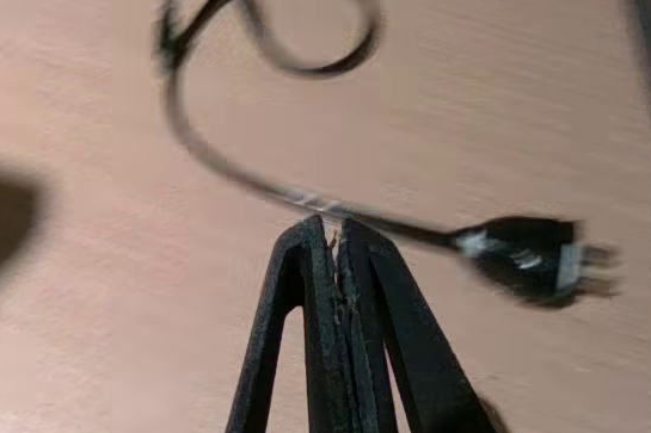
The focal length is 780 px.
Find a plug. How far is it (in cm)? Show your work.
Location: (522, 251)
Opposite edges: (462, 256), (610, 267)
Size in pixels = sqrt((610 - 462)^2 + (267 - 256)^2) = 148 px
Physical size: about 6.0 cm
Distance from the camera = focal length * physical size / size in pixels = 780 * 6.0 / 148 = 31.6 cm
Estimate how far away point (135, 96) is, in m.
0.34
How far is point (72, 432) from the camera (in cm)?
26.7
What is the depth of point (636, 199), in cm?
32.4
